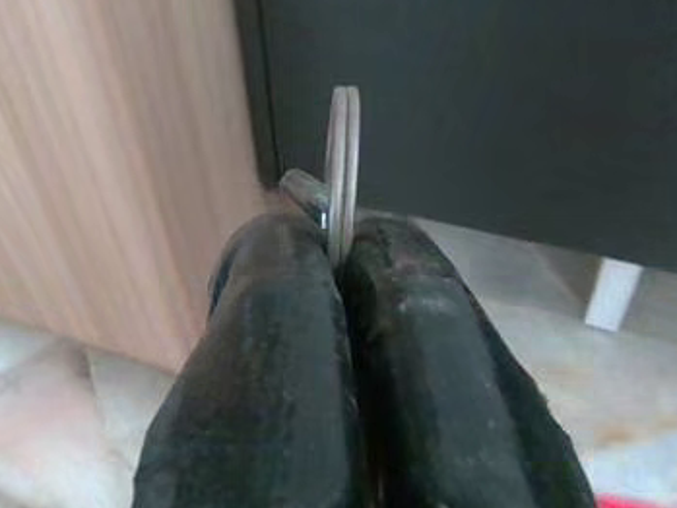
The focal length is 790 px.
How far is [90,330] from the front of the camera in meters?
0.799

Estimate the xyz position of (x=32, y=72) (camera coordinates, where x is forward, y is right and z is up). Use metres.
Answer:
(0.525, -0.214, 0.126)

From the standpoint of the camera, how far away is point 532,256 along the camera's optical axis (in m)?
1.004

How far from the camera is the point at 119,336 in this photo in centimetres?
78.7

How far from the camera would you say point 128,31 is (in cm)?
51.0

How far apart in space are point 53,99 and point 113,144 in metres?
0.052

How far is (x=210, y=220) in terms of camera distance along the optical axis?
0.695 metres

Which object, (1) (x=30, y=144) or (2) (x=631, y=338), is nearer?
(1) (x=30, y=144)

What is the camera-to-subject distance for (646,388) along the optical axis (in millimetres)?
880

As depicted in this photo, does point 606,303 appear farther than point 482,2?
Yes

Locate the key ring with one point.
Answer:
(340,167)

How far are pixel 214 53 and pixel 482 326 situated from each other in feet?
1.957

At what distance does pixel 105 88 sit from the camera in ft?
1.686

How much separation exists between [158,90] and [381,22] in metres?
0.181

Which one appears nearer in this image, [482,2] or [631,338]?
[482,2]

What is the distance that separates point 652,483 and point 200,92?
593mm

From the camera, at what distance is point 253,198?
0.777 metres

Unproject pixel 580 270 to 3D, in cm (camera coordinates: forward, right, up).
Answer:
(98.6, 29.6, -2.0)
